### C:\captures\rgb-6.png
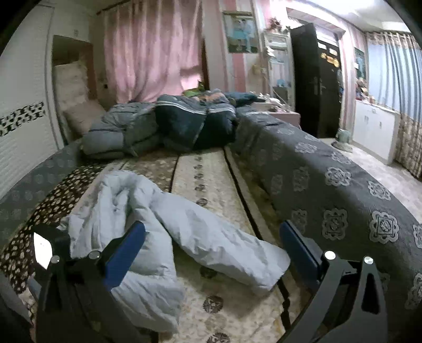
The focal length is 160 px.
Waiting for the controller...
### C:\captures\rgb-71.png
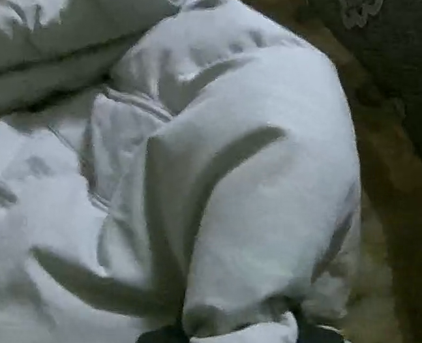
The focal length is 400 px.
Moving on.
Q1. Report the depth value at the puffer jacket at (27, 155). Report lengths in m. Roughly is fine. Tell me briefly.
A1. Looks like 0.19 m.

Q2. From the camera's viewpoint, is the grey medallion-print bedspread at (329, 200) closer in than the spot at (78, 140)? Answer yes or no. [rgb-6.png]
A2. Yes.

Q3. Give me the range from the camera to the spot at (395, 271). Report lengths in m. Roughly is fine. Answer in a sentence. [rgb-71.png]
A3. It's 0.18 m away.

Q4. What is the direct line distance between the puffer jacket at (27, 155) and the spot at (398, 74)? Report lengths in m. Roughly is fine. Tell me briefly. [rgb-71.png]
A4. Somewhere around 0.22 m.

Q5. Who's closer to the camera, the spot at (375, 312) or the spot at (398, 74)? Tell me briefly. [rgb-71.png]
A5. The spot at (375, 312), it seems.

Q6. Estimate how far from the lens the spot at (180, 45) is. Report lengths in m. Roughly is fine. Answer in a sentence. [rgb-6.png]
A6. It's 1.50 m away.

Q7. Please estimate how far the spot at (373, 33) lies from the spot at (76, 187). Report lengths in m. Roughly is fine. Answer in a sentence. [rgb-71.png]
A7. My estimate is 0.21 m.

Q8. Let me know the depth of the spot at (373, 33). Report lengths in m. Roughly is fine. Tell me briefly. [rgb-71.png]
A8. 0.25 m from the camera.

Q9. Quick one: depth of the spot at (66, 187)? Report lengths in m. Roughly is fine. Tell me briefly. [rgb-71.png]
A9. Close to 0.16 m.

